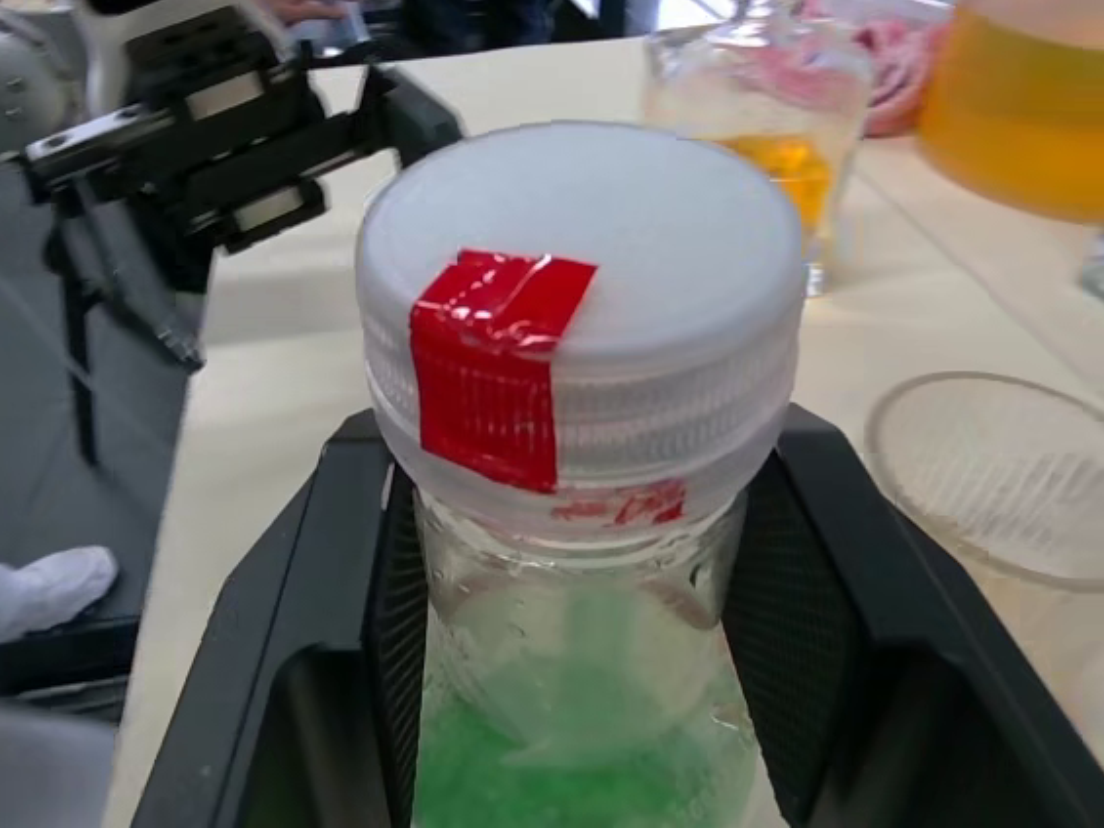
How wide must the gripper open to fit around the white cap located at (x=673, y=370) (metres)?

0.035m

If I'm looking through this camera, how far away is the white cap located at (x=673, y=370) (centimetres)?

5.4cm

